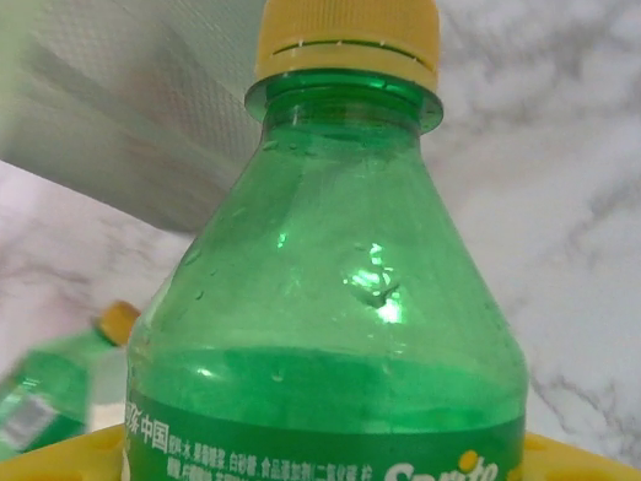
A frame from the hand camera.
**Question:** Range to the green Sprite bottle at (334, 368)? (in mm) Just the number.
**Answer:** 54

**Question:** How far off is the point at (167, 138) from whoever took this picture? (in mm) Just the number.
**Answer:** 182

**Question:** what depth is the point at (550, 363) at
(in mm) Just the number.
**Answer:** 198

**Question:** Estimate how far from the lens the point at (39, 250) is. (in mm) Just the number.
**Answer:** 405

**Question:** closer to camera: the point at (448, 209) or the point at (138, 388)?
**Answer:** point at (138, 388)

